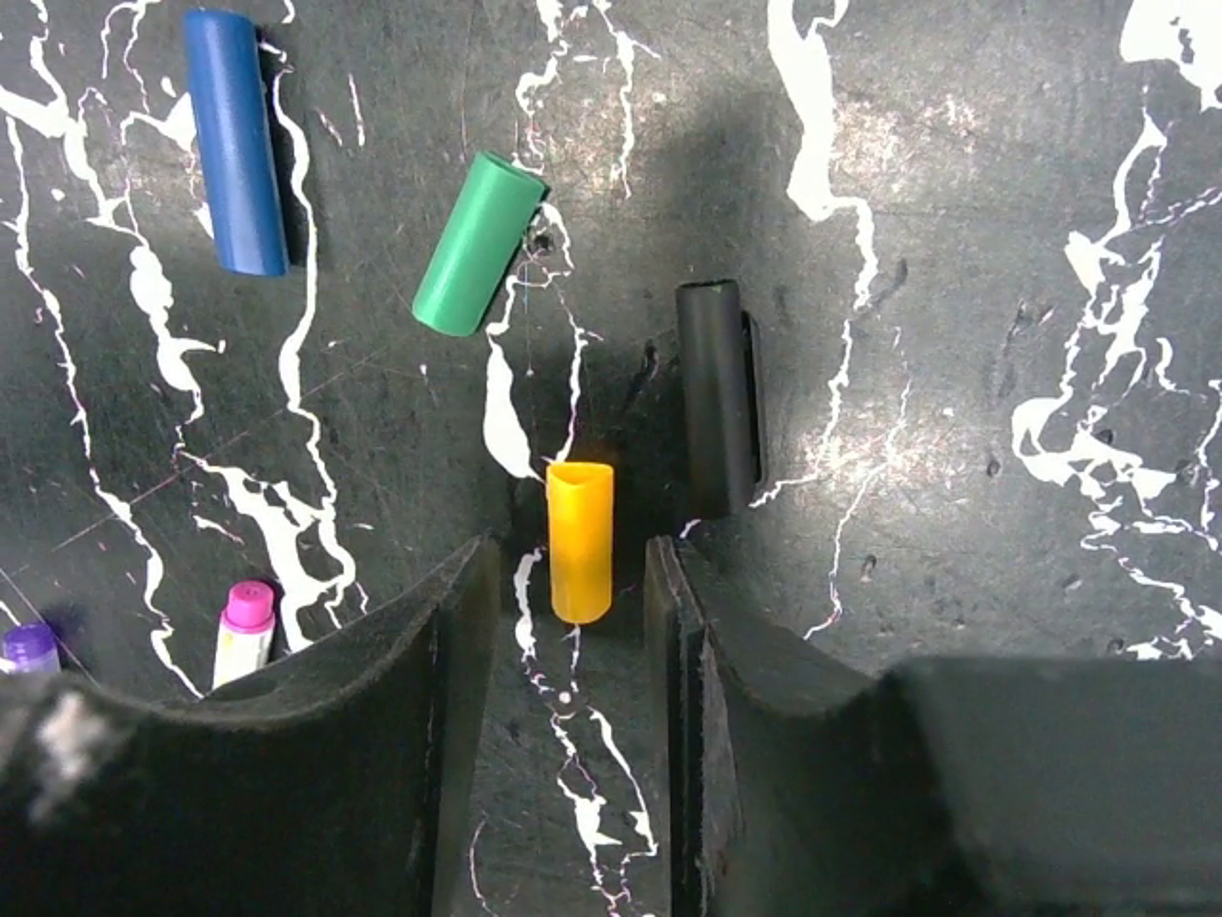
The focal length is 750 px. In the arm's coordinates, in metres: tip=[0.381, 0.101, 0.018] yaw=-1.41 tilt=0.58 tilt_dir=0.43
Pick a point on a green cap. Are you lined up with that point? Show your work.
Green cap: pixel (493, 209)
Where the gripper would land: (571, 550)
Error right in the picture ≈ -0.012 m
Error up in the picture ≈ 0.064 m
Picture right, in the arm's axes = (cos(yaw), sin(yaw)) = (cos(-1.41), sin(-1.41)) = (0.160, -0.987)
Picture up, in the arm's axes = (-sin(yaw), cos(yaw)) = (0.987, 0.160)
Move = error right × picture right + error up × picture up = -0.012 × (0.160, -0.987) + 0.064 × (0.987, 0.160) = (0.061, 0.022) m
New position = tip + move = (0.381, 0.101) + (0.061, 0.022) = (0.442, 0.123) m
Distance to move = √(0.061² + 0.022²) = 0.065 m
Lined up (within 0.02 m)? 0.065 ≥ 0.02, so no
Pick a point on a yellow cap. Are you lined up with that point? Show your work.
Yellow cap: pixel (579, 486)
Where the gripper would land: (571, 550)
Error right in the picture ≈ 0.003 m
Error up in the picture ≈ 0.016 m
Picture right, in the arm's axes = (cos(yaw), sin(yaw)) = (cos(-1.41), sin(-1.41)) = (0.160, -0.987)
Picture up, in the arm's axes = (-sin(yaw), cos(yaw)) = (0.987, 0.160)
Move = error right × picture right + error up × picture up = 0.003 × (0.160, -0.987) + 0.016 × (0.987, 0.160) = (0.016, 0.000) m
New position = tip + move = (0.381, 0.101) + (0.016, 0.000) = (0.397, 0.101) m
Distance to move = √(0.016² + 0.000²) = 0.016 m
Lined up (within 0.02 m)? 0.016 < 0.02, so yes
